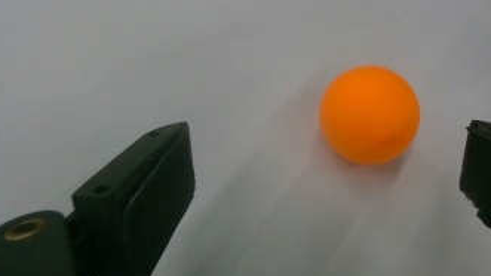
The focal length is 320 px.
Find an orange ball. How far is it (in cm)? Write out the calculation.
Position in the image: (370, 106)
Opposite edges: (335, 80), (404, 149)
Size in pixels = √((404 - 335)² + (149 - 80)²) = 98 px
True size ≈ 3.7 cm
Depth = focal length × true size / size in pixels = 320 × 3.7 / 98 = 12.1 cm
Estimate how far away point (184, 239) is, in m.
0.115
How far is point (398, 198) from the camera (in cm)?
13.5
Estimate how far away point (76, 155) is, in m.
0.127
